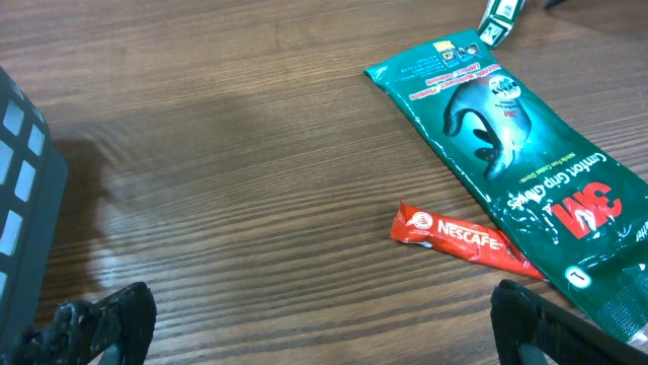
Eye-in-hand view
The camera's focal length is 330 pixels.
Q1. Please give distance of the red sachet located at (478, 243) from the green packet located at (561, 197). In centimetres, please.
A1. About 8.4 centimetres.

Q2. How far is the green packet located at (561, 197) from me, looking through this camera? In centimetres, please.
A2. Depth: 26.1 centimetres.

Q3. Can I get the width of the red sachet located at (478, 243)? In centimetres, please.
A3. My estimate is 2.8 centimetres.

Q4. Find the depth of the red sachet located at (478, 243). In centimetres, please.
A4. The red sachet located at (478, 243) sits about 24.4 centimetres away.

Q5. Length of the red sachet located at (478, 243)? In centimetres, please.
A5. About 10.0 centimetres, I think.

